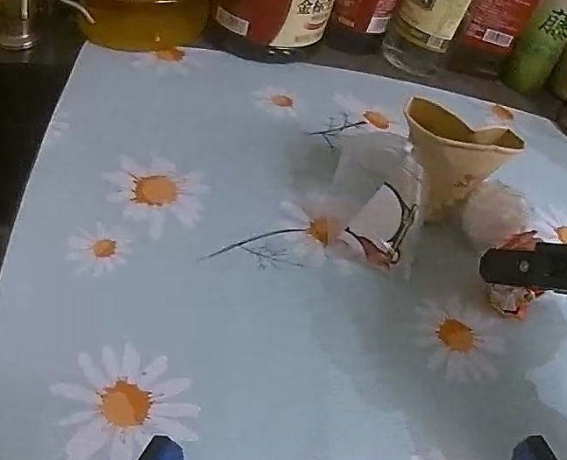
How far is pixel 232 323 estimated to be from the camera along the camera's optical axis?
273mm

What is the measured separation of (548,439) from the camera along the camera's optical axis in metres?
0.262

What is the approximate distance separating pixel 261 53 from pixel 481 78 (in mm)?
237

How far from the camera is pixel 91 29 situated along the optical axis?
1.321 feet

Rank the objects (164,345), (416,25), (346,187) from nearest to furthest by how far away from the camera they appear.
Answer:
1. (164,345)
2. (346,187)
3. (416,25)

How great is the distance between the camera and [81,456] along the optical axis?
21.1cm

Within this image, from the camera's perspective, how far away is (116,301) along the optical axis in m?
0.266

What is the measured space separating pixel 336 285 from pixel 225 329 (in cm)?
7.1

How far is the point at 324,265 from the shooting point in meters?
0.310

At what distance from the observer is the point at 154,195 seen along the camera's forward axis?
1.041 ft

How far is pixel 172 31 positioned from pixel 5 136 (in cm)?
16.8

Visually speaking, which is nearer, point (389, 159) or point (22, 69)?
point (389, 159)

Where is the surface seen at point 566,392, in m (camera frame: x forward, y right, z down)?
(0.285, 0.171, 0.096)

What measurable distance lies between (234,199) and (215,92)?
112mm

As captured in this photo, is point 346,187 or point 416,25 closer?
point 346,187

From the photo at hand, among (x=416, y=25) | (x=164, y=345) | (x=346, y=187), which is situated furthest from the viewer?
(x=416, y=25)

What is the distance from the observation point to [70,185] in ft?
1.016

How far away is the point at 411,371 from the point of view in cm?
27.5

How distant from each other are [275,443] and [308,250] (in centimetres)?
11.9

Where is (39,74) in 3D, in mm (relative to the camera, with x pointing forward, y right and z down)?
(392, -196, -129)

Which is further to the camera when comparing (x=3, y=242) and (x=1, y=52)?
(x=3, y=242)

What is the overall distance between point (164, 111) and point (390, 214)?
176mm

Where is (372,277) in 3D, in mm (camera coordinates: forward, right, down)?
(312, 52, 27)
